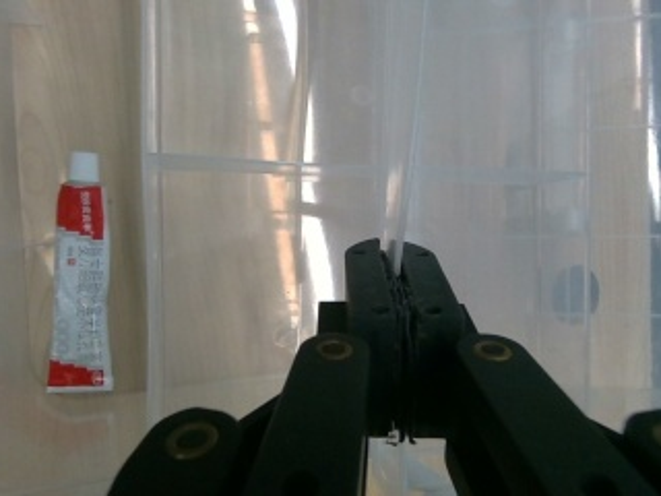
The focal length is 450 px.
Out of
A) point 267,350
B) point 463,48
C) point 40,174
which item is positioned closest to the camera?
point 40,174

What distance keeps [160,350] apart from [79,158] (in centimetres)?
12.1

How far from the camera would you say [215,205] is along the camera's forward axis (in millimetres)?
282

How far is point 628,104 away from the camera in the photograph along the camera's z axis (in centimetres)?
36.9

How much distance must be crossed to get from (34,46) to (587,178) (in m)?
0.398

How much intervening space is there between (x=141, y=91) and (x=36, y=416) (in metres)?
0.196

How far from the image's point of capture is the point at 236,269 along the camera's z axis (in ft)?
0.944

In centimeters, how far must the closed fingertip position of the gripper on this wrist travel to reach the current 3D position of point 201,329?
19.9

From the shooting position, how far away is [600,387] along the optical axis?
0.375 m

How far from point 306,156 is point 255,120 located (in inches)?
1.55

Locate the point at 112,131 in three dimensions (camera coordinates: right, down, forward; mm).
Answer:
(-126, -68, 264)

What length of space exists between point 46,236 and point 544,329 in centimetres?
35.8

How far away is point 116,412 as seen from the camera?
0.889 ft

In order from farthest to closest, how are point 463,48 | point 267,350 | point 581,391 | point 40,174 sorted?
point 581,391
point 463,48
point 267,350
point 40,174

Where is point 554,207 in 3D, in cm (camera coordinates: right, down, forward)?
(18.3, -3.3, 35.8)

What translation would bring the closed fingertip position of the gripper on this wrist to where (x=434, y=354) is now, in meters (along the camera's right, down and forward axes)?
(0.005, 0.012, -0.035)

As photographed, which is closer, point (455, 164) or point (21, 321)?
point (21, 321)

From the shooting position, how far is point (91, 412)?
267mm

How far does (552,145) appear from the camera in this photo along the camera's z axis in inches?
13.95

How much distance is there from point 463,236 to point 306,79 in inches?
6.35

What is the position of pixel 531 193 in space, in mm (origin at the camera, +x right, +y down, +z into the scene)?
(161, -44, 352)

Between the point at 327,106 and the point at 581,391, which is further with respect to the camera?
the point at 581,391

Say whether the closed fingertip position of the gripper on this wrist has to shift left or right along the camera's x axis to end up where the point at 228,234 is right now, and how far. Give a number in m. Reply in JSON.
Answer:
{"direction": "left", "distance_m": 0.077}

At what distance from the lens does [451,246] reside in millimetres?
337

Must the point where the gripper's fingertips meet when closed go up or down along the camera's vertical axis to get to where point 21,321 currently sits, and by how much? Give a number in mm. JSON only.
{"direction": "down", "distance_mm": 34}

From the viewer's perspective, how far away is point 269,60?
289 mm
